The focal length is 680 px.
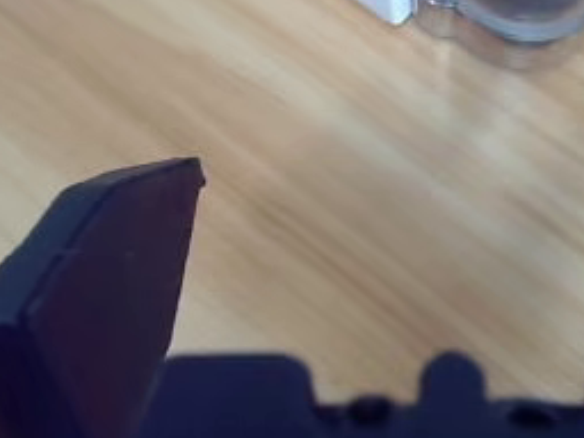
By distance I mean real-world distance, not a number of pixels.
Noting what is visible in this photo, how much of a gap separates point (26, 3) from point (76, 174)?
0.269 feet

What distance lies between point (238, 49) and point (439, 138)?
0.092m

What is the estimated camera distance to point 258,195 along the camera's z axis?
276mm

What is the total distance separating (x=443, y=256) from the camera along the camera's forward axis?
256 mm

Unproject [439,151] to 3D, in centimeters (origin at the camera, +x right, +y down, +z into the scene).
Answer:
(5.8, -2.7, 26.6)

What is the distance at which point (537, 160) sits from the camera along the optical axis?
0.844 feet

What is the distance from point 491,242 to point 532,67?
7.6 centimetres

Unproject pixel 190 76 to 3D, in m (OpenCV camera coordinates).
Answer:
(-0.041, -0.059, 0.294)

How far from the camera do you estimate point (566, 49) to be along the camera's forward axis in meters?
0.256

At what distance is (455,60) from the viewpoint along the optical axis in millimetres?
274

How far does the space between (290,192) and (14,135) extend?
0.113 meters

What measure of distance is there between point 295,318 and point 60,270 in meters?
0.180

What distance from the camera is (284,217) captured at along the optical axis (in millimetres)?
272

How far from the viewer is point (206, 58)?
29.5 cm

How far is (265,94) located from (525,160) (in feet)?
0.360

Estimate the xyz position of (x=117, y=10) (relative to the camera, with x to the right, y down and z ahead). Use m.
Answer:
(-0.072, -0.088, 0.307)

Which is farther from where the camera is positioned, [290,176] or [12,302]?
[290,176]

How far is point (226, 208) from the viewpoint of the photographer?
27.8cm

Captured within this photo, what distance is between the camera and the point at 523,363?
241mm
